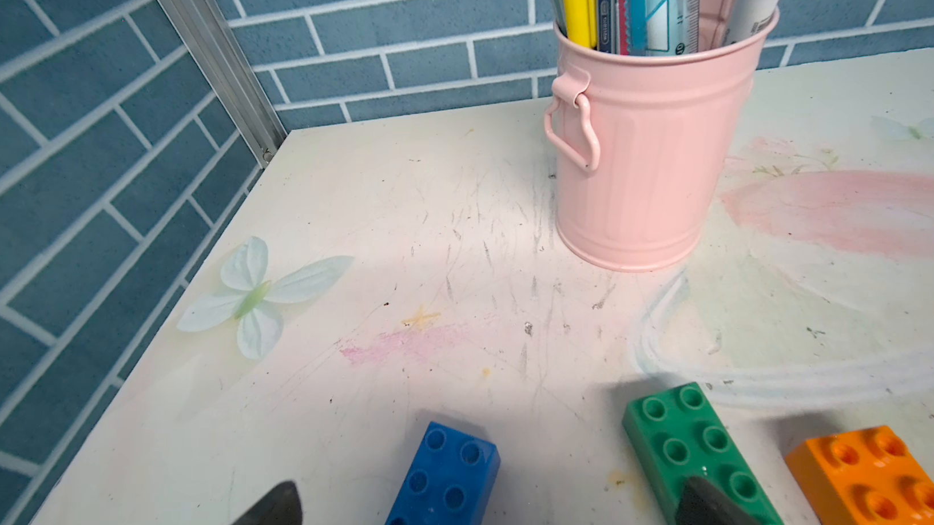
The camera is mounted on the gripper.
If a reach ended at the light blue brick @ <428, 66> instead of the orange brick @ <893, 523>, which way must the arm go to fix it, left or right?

Right.

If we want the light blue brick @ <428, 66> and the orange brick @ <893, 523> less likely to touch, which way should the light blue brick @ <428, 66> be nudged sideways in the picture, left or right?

Left.

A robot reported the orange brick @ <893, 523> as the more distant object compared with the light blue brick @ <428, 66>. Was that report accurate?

No.

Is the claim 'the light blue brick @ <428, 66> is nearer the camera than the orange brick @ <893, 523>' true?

No.

